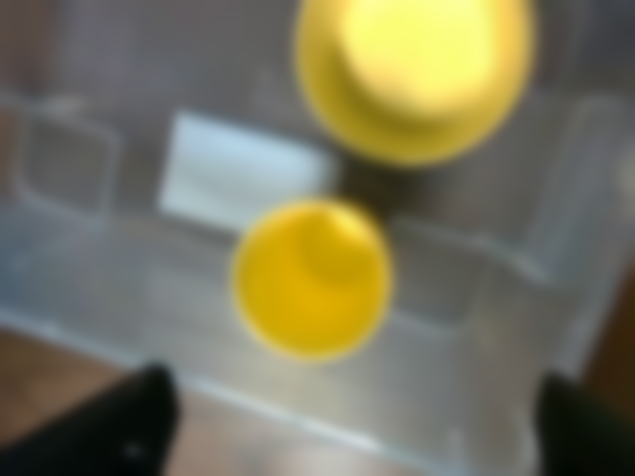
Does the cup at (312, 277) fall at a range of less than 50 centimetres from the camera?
Yes
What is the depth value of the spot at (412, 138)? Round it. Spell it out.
Twenty-five centimetres
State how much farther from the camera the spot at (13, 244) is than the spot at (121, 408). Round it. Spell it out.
Twenty-four centimetres
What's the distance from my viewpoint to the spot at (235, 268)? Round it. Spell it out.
Twenty-five centimetres
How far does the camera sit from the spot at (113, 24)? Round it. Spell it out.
Thirty-four centimetres
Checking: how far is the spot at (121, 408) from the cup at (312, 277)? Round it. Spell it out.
Twenty-one centimetres
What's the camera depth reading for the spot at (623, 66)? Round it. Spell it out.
Twenty-eight centimetres
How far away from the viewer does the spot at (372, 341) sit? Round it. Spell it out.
Thirty-five centimetres
